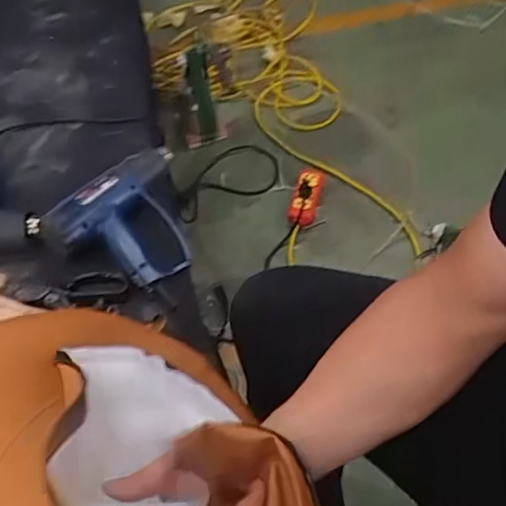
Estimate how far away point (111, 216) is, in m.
0.76
